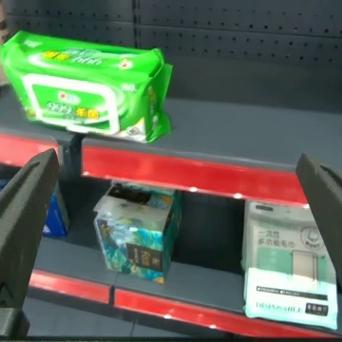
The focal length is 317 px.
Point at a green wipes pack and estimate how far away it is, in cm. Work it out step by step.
Location: (85, 85)
Opposite edges: (7, 77), (164, 97)
Size in the image = √((164 − 7)² + (97 − 77)²) = 158 px
Real size ≈ 19.1 cm
Distance = focal length × real size / size in the image = 317 × 19.1 / 158 = 38.3 cm
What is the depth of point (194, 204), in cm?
84.9
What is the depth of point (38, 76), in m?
0.36
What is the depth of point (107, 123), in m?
0.38
